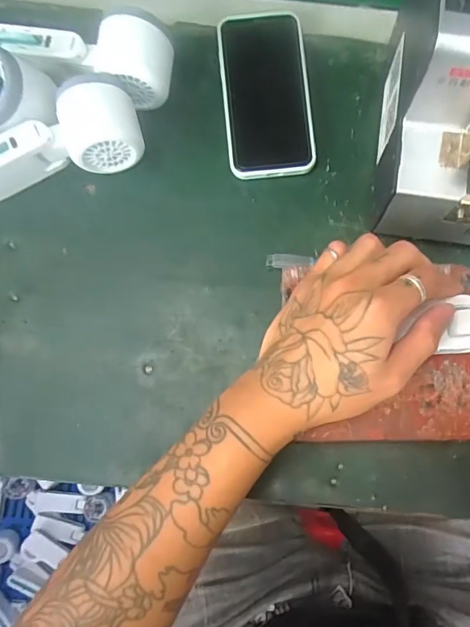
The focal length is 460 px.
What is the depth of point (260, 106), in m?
0.391
